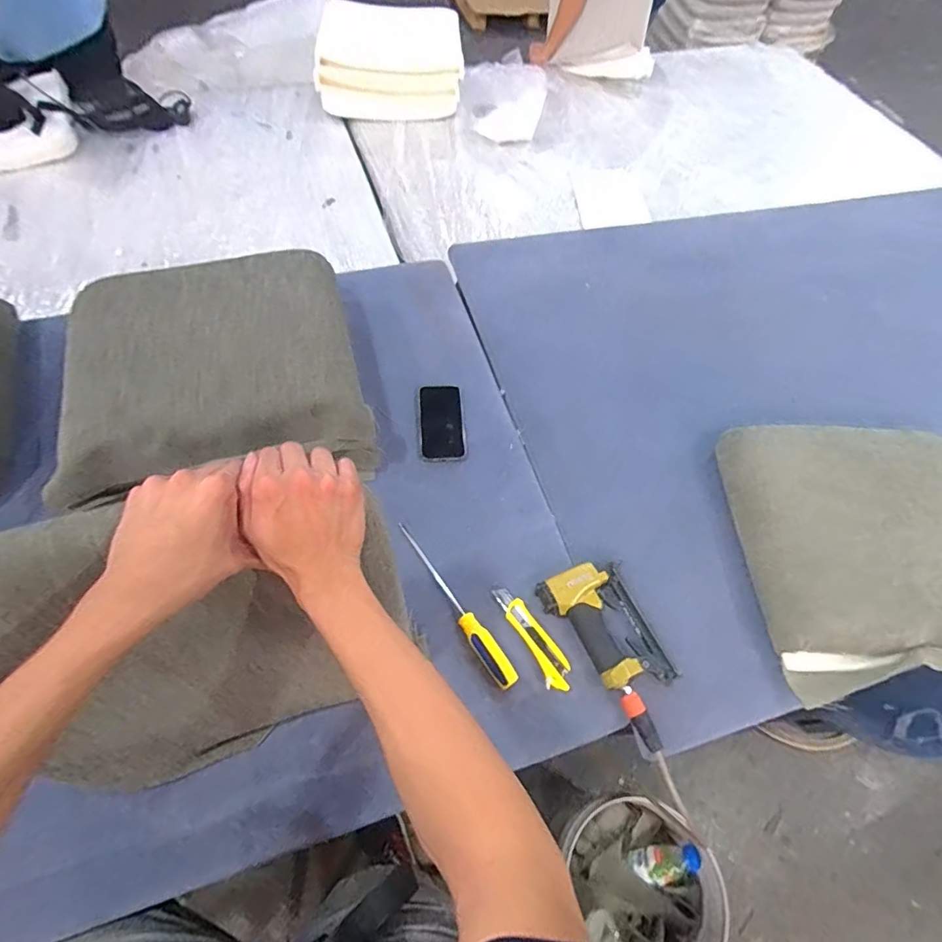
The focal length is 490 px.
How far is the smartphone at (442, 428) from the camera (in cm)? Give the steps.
Edge pixels: (437, 386), (443, 461)
Real span parallel to the image plane ≈ 13.5 cm
Span in pixels = √((443 - 437)² + (461 - 386)²) = 75 px
Depth = focal length × real span / span in pixels = 490 × 13.5 / 75 = 88.2 cm
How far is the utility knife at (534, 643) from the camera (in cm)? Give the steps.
Edge pixels: (506, 589), (568, 692)
Real span parallel to the image plane ≈ 17.7 cm
Span in pixels = √((568 - 506)² + (692 - 589)²) = 120 px
Depth = focal length × real span / span in pixels = 490 × 17.7 / 120 = 72.3 cm
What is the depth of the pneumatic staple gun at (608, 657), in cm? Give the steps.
Edge pixels: (539, 583), (661, 750)
Real span parallel to the image plane ≈ 29.2 cm
Span in pixels = √((661 - 539)² + (750 - 583)²) = 207 px
Depth = focal length × real span / span in pixels = 490 × 29.2 / 207 = 69.1 cm
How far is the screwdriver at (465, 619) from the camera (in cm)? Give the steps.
Edge pixels: (402, 524), (510, 687)
Real span parallel to the image plane ≈ 28.8 cm
Span in pixels = √((510 - 402)² + (687 - 524)²) = 196 px
Depth = focal length × real span / span in pixels = 490 × 28.8 / 196 = 72.0 cm
